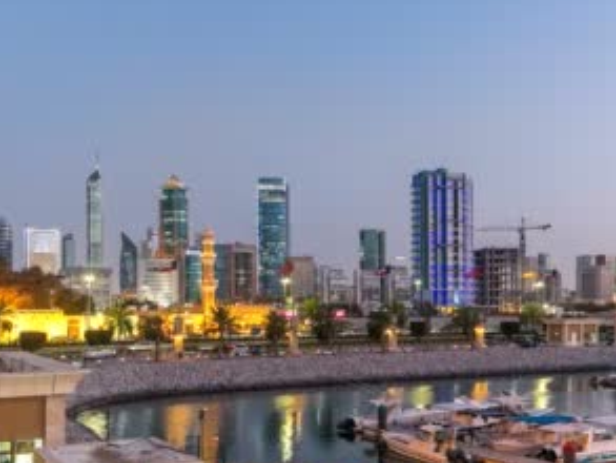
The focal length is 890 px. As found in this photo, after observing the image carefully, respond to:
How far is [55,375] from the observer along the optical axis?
23889mm

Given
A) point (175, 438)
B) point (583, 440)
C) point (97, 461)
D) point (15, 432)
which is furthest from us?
point (175, 438)

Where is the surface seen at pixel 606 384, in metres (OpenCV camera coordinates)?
(26.73, 13.64, 77.41)

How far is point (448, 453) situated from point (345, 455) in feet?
25.6

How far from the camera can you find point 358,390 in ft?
250

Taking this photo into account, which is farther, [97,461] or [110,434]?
[110,434]

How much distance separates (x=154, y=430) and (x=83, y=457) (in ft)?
120

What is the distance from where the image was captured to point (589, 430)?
41.3m

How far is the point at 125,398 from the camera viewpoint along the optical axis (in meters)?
65.6

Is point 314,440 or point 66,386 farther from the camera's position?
point 314,440

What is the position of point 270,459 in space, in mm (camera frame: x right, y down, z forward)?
(-1885, 11434, 43936)

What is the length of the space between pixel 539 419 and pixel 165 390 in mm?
33555

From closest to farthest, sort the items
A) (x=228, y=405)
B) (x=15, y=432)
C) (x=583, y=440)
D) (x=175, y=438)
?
(x=15, y=432), (x=583, y=440), (x=175, y=438), (x=228, y=405)

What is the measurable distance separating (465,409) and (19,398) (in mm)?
35431

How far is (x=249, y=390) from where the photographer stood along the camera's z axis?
73.0m

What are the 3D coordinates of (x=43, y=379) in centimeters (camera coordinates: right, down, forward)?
(-700, 394, 2366)

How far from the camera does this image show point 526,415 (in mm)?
46609

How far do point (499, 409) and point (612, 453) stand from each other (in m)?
14.1

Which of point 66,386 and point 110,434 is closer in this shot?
point 66,386

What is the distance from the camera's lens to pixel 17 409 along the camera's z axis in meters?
23.9

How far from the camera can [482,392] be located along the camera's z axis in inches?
2955

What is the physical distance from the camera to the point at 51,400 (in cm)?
2400

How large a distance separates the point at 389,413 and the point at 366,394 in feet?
68.5
